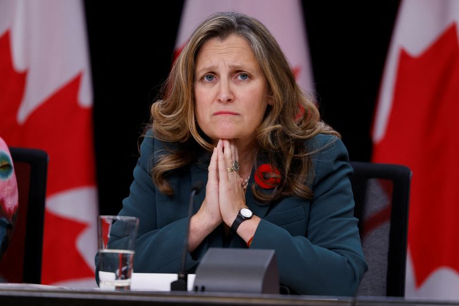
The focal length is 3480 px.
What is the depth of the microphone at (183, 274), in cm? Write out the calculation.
Edge pixels: (195, 183), (178, 290)
Real span parallel to the image plane ≈ 17.3 cm
Span in pixels = √((195 - 178)² + (290 - 183)²) = 108 px
Distance = focal length · real span / span in pixels = 3480 · 17.3 / 108 = 557.4 cm
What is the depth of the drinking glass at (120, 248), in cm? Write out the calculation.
Edge pixels: (118, 215), (117, 290)
Real span parallel to the image plane ≈ 11.8 cm
Span in pixels = √((118 - 117)² + (290 - 215)²) = 75 px
Distance = focal length · real span / span in pixels = 3480 · 11.8 / 75 = 547.5 cm
